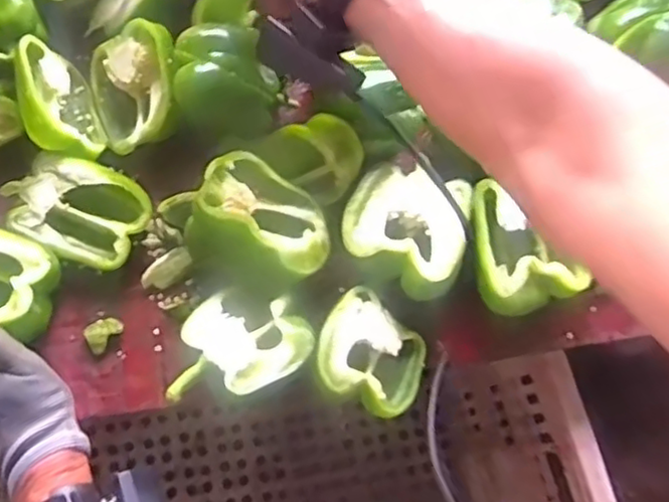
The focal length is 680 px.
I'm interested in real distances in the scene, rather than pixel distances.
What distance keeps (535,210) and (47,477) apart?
33.6cm

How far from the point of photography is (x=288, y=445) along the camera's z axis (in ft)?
2.844

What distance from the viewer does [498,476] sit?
77.3cm

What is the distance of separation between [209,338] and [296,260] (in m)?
0.087

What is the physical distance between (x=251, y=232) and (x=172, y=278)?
8.8cm

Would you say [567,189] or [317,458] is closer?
[567,189]

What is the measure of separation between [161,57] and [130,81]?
1.47 inches

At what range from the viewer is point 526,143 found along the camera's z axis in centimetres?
34.7

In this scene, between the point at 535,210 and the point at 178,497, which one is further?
the point at 178,497

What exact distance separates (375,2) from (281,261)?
7.61 inches

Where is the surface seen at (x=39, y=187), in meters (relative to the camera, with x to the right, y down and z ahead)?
(-0.231, -0.049, 0.502)

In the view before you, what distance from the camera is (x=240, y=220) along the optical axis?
19.20 inches

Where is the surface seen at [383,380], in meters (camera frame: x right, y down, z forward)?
(0.034, 0.096, 0.523)

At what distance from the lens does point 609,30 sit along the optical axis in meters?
0.600

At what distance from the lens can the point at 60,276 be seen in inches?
19.79

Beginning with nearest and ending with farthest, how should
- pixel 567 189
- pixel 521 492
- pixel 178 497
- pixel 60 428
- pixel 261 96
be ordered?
1. pixel 567 189
2. pixel 60 428
3. pixel 261 96
4. pixel 521 492
5. pixel 178 497

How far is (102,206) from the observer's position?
519 mm

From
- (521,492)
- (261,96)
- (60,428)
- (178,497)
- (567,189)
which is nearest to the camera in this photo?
(567,189)

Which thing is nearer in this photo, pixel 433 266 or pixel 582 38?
pixel 582 38

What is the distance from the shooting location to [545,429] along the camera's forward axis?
651mm

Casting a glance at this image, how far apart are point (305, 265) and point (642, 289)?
254 millimetres

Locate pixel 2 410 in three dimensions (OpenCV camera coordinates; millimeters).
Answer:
(-223, 108, 434)

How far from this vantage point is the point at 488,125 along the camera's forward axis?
0.361 metres
